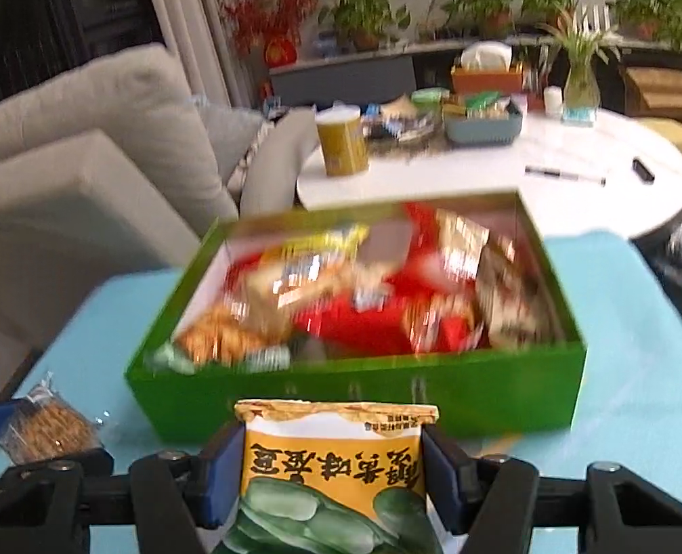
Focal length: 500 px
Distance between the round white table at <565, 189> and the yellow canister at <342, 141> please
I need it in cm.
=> ~39.3 cm
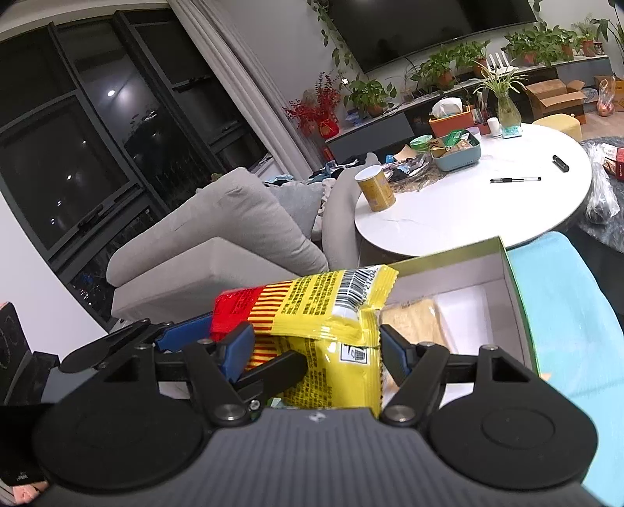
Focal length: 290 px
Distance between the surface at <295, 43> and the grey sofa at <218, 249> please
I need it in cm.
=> ~220.5 cm
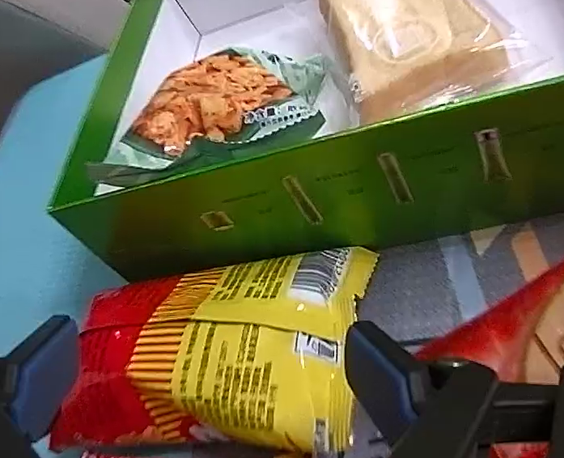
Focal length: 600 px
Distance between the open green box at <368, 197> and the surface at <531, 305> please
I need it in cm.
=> ~7.6 cm
